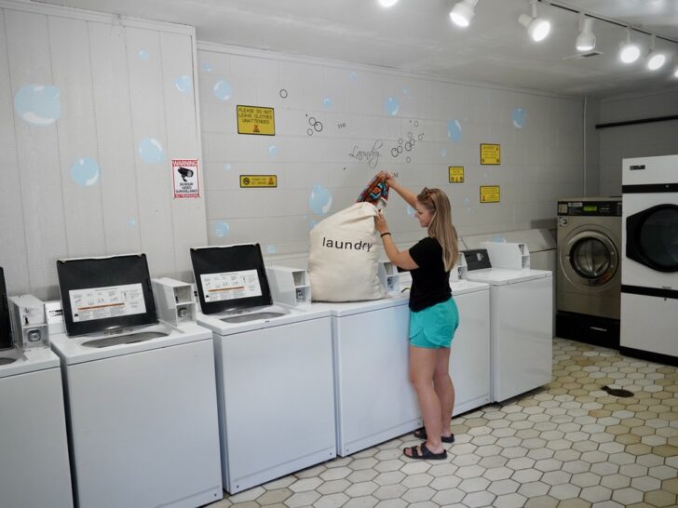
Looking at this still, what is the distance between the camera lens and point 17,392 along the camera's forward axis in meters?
2.14

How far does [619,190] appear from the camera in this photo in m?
6.13

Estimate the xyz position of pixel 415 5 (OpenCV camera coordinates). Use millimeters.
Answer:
(422, -1369, 2984)

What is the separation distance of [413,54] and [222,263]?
6.91 ft

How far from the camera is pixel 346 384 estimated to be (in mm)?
3055

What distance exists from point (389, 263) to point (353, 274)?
0.98 feet

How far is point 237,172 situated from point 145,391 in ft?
5.50

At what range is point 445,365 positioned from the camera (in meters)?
3.23

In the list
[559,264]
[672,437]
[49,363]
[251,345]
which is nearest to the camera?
[49,363]

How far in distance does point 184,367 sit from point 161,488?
564mm

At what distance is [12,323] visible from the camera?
8.49 ft

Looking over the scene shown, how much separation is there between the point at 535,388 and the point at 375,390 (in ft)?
5.11

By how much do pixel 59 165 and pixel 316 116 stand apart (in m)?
1.79

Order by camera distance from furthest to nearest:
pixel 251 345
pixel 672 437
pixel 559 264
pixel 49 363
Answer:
1. pixel 559 264
2. pixel 672 437
3. pixel 251 345
4. pixel 49 363

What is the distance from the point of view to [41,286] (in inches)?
112

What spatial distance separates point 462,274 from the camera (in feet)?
13.0

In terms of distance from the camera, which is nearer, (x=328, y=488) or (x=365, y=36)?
(x=328, y=488)

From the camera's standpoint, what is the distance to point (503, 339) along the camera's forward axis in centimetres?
375

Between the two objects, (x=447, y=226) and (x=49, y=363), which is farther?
(x=447, y=226)

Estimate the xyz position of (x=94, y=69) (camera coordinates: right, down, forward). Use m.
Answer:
(-1.32, -1.00, 2.93)

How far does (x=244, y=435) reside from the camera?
2.73 meters

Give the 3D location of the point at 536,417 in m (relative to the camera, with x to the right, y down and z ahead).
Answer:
(1.31, 1.08, 3.60)

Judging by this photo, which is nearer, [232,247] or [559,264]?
[232,247]
